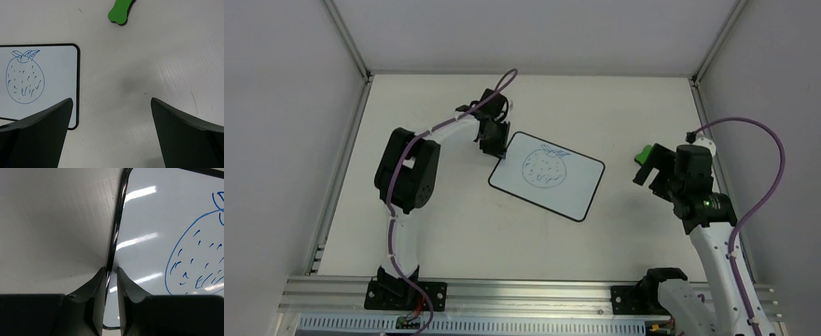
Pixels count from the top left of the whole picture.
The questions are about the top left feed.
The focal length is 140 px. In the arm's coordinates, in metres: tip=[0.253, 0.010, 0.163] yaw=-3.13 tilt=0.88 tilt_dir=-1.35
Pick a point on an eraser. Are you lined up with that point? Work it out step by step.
Eraser: pixel (121, 11)
Spot straight below the gripper: (129, 91)
Offset right in the picture ~ -0.012 m
Offset up in the picture ~ 0.167 m
Picture right, in the arm's axes = (cos(yaw), sin(yaw)) = (cos(-3.13), sin(-3.13)) = (-1.000, -0.012)
Picture up, in the arm's axes = (-sin(yaw), cos(yaw)) = (0.012, -1.000)
Move = offset right * picture right + offset up * picture up = -0.012 * (-1.000, -0.012) + 0.167 * (0.012, -1.000) = (0.014, -0.167) m
Target = tip + move = (0.253, 0.010) + (0.014, -0.167) = (0.267, -0.157) m
Distance to move = sqrt(0.014**2 + (-0.167)**2) = 0.168 m
Lined up (within 0.02 m)? 0.168 >= 0.02, so no
